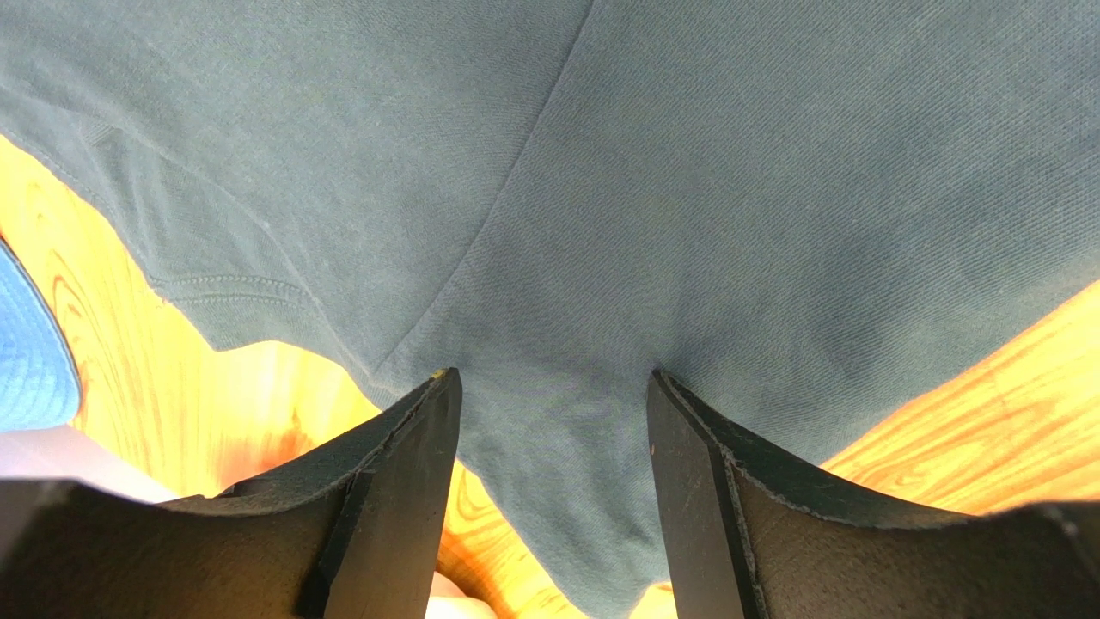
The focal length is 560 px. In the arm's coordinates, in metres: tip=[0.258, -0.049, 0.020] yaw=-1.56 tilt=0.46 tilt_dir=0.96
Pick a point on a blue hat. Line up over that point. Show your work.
Blue hat: pixel (39, 385)
Going straight down, the gripper lands at: (568, 363)
Error right in the image ≈ -0.310 m
Error up in the image ≈ -0.110 m
Image right, in the arm's axes = (cos(yaw), sin(yaw)) = (cos(-1.56), sin(-1.56)) = (0.011, -1.000)
Image up, in the arm's axes = (-sin(yaw), cos(yaw)) = (1.000, 0.011)
Move = error right × image right + error up × image up = -0.310 × (0.011, -1.000) + (-0.110) × (1.000, 0.011) = (-0.113, 0.309) m
New position = tip + move = (0.258, -0.049) + (-0.113, 0.309) = (0.145, 0.260) m
Length of the move = √((-0.113)² + 0.309²) = 0.329 m
Lined up already (within 0.02 m)? 0.329 ≥ 0.02, so no
